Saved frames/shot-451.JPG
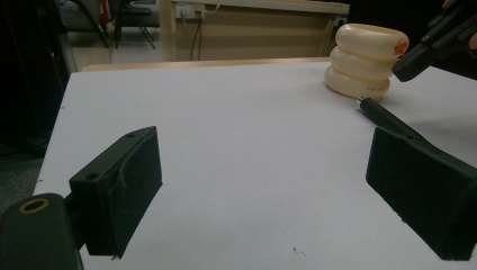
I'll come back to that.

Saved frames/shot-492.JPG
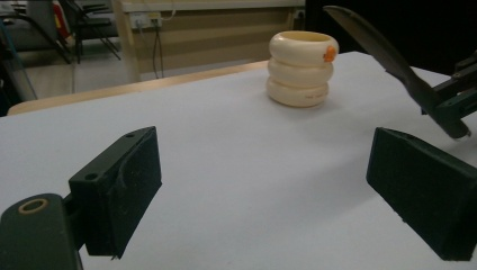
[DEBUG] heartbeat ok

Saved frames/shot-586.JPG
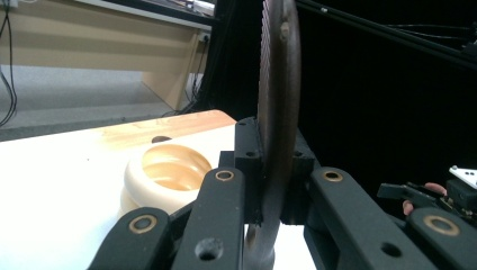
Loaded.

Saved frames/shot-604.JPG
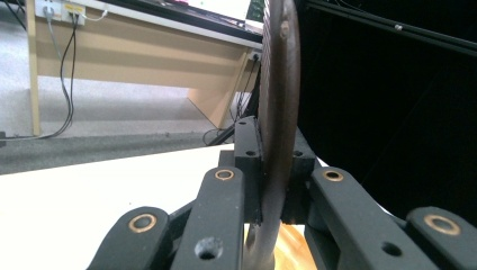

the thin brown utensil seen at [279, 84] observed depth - 7cm
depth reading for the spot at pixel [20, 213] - 24cm
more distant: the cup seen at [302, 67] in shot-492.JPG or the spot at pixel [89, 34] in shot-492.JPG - the spot at pixel [89, 34] in shot-492.JPG
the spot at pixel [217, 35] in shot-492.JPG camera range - 166cm
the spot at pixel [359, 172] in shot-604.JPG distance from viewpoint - 114cm
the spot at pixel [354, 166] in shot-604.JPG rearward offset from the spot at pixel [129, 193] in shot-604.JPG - 85cm
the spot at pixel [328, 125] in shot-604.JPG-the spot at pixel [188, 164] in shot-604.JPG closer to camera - the spot at pixel [188, 164] in shot-604.JPG
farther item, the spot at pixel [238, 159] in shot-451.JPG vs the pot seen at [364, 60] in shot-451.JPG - the pot seen at [364, 60] in shot-451.JPG
